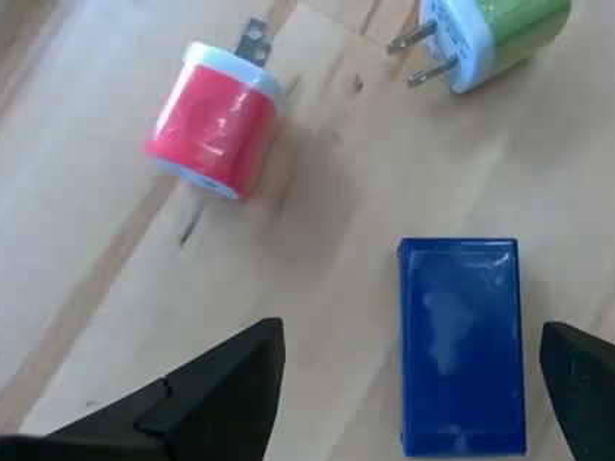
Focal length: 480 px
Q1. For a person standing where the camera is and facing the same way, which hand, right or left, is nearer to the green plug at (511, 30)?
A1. right

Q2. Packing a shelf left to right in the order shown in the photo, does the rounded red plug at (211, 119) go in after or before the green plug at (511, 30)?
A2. before

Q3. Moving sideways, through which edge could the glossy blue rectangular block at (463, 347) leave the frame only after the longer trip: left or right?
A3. left

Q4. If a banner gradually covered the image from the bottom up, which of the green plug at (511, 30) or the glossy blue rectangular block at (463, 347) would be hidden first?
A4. the glossy blue rectangular block

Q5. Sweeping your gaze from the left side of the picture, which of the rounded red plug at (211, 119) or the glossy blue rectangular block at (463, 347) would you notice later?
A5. the glossy blue rectangular block

